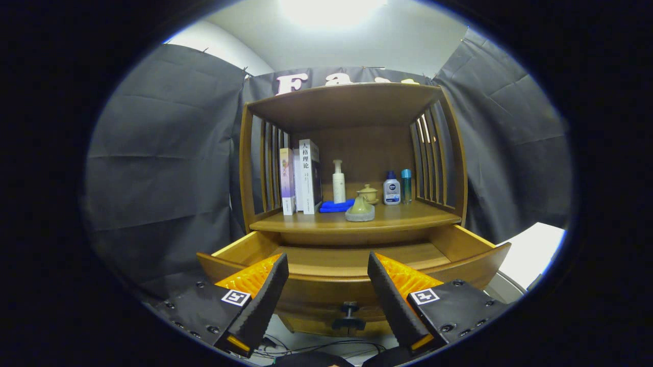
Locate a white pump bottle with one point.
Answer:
(339, 181)

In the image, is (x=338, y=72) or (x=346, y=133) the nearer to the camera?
(x=346, y=133)

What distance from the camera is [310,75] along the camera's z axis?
1063 mm

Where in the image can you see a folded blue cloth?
(335, 206)

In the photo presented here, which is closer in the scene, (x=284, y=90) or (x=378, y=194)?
(x=378, y=194)

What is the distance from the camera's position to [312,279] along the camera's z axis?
17.5 centimetres

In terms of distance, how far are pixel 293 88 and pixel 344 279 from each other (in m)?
1.403

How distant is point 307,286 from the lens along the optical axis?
17.5 cm

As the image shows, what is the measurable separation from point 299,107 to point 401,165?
0.469 m

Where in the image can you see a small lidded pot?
(367, 193)

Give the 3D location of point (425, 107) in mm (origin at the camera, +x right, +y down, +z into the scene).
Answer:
(304, -305, 405)

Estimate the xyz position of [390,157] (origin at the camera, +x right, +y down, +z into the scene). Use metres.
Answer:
(0.248, -0.157, 0.647)

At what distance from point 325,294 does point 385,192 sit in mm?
478

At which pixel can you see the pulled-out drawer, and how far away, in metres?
(351, 270), 0.333 metres

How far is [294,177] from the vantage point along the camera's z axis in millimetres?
535

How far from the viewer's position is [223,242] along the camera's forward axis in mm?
791

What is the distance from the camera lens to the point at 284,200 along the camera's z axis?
506 mm

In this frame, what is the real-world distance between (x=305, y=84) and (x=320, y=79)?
13.4 centimetres

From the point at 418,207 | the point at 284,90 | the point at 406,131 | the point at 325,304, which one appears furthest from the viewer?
the point at 284,90

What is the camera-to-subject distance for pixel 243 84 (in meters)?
1.015

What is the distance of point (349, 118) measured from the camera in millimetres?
545
